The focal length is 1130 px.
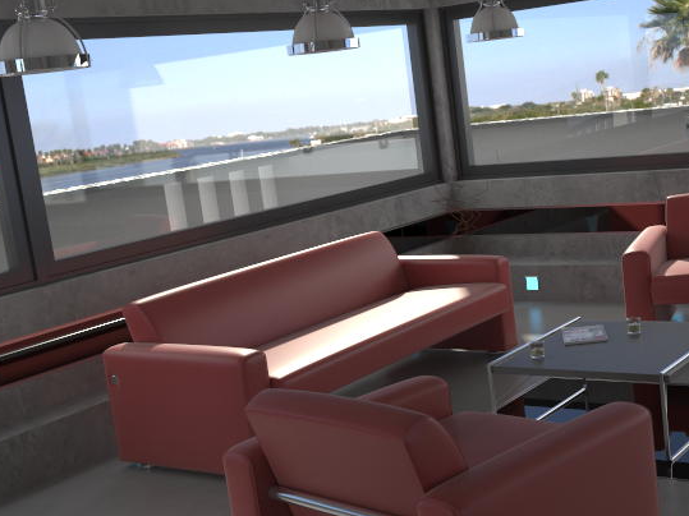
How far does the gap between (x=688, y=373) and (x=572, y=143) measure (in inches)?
127

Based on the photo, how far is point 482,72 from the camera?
9.68 m

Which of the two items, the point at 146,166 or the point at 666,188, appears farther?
the point at 666,188

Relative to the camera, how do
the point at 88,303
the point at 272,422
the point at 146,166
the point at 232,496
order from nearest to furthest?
the point at 272,422
the point at 232,496
the point at 88,303
the point at 146,166

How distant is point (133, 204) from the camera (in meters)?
7.32

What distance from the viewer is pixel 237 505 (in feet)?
13.4

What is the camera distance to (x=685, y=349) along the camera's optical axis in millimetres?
5453

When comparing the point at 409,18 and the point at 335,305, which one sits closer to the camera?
the point at 335,305

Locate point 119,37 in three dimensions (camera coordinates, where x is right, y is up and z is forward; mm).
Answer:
(-1388, 1369, 7246)

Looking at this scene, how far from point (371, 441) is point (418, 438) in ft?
0.56

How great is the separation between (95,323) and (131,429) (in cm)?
100

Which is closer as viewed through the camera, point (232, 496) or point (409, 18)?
point (232, 496)

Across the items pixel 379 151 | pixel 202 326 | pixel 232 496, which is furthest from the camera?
pixel 379 151

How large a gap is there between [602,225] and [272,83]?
288 cm

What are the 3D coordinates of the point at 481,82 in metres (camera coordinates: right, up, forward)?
(1.18, 1.51, 9.71)

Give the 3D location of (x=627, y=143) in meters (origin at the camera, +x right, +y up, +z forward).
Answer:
(2.27, 0.92, 8.98)

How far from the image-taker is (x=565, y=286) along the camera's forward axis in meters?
8.93

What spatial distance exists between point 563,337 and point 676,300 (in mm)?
1213

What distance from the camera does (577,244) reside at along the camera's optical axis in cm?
922

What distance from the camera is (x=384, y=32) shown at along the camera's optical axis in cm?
939

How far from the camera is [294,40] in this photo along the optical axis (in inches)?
238

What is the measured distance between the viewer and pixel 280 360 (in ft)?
19.6

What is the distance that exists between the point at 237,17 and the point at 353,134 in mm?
1527
